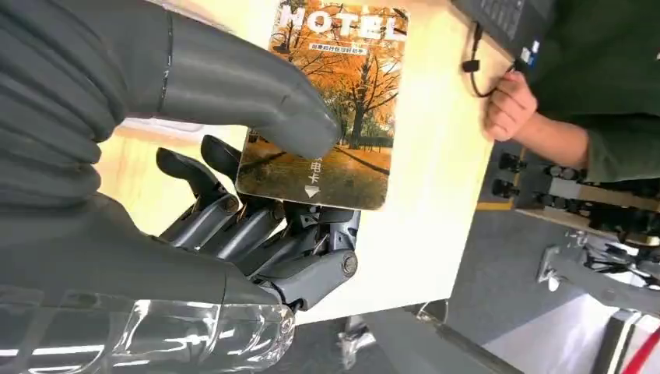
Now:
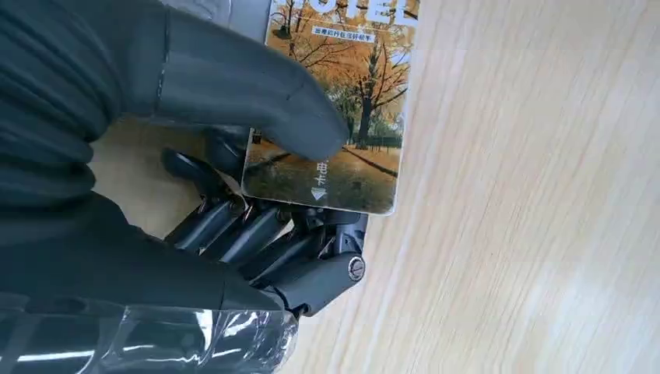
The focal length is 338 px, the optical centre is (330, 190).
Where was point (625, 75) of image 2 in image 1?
hidden
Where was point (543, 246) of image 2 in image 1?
hidden
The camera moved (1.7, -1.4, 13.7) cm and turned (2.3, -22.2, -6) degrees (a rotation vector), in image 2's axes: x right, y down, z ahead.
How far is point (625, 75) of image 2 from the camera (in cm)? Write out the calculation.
Match in image 1: hidden, so can't triangulate
Estimated depth ≈ 18.4 cm
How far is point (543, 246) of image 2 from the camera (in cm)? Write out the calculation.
Match in image 1: hidden, so can't triangulate
Estimated depth ≈ 20.2 cm
